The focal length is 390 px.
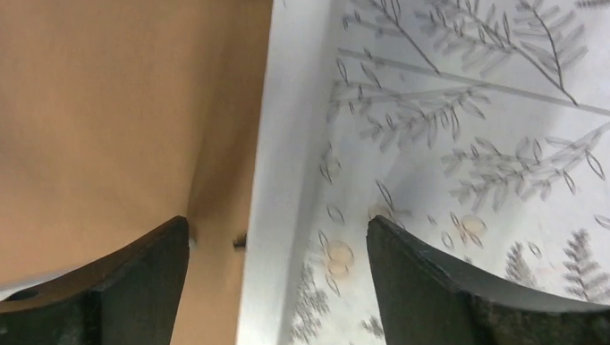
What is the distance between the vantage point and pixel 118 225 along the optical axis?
6.61 inches

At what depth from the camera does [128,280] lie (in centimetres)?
8.8

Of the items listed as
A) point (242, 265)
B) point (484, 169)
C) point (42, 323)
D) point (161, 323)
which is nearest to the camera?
point (42, 323)

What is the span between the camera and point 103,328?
0.249 ft

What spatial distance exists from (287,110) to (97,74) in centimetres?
7.9

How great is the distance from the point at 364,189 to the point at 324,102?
0.123 ft

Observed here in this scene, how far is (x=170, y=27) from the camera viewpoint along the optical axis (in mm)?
143

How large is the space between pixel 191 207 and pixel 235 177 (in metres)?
0.024

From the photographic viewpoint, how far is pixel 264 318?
17.7 centimetres

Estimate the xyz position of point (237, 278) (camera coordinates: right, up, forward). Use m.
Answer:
(-0.030, -0.047, 0.170)

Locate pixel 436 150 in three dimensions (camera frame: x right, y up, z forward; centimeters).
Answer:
(4.7, 0.8, 14.3)

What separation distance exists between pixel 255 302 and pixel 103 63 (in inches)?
4.76

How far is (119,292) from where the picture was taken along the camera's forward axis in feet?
0.274

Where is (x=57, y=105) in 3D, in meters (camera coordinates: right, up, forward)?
(-0.106, 0.029, 0.158)

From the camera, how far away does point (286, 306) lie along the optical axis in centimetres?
17.7

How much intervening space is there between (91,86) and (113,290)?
10.6cm

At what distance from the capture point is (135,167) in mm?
160

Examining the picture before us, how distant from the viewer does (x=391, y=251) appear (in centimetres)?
12.0

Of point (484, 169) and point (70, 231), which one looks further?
point (70, 231)

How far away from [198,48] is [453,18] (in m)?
0.091

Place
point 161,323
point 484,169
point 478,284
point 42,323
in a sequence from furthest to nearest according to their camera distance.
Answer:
point 484,169 → point 161,323 → point 478,284 → point 42,323

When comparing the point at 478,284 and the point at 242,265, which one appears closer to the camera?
the point at 478,284

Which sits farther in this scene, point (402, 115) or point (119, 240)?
point (119, 240)
